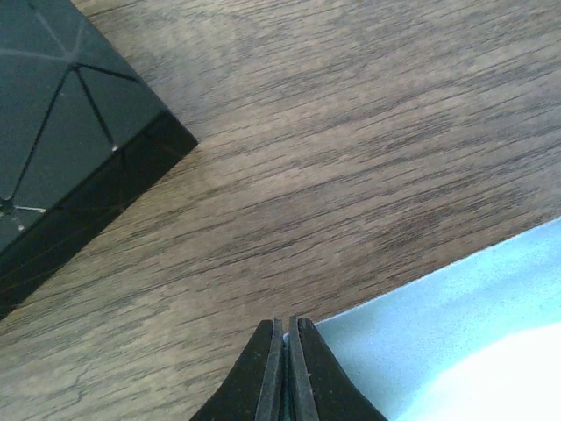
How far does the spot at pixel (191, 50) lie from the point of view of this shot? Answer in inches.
4.6 in.

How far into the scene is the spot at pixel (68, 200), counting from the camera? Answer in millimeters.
84 mm.

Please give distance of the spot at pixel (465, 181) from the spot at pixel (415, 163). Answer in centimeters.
1.7 cm.

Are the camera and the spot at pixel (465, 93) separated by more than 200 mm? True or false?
False.

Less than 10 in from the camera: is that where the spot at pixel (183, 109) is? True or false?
True.

